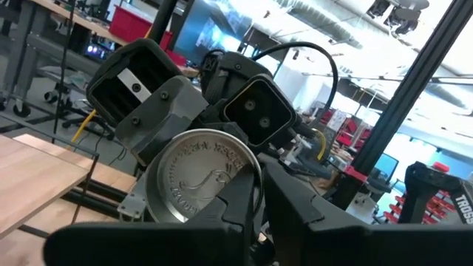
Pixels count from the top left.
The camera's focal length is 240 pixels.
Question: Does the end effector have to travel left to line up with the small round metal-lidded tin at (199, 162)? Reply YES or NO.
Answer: YES

